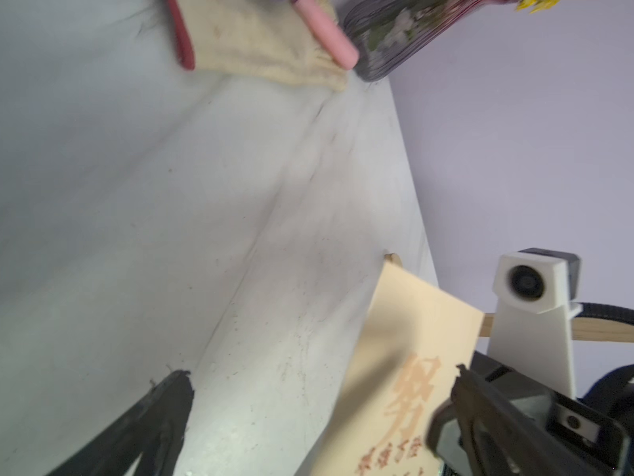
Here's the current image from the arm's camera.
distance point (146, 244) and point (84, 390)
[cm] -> The Euclidean distance from point (146, 244) to point (84, 390) measures 7.1 cm.
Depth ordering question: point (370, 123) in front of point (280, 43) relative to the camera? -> no
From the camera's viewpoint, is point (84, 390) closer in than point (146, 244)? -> yes
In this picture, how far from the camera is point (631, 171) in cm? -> Seen from the camera, point (631, 171) lies at a depth of 44.4 cm.
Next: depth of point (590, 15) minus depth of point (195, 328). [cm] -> Point (590, 15) is more remote from the camera than point (195, 328) by 23.9 cm.
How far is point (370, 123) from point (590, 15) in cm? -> The actual distance between point (370, 123) and point (590, 15) is close to 39.2 cm.
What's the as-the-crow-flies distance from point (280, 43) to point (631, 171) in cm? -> As the crow flies, point (280, 43) to point (631, 171) is 61.8 cm.
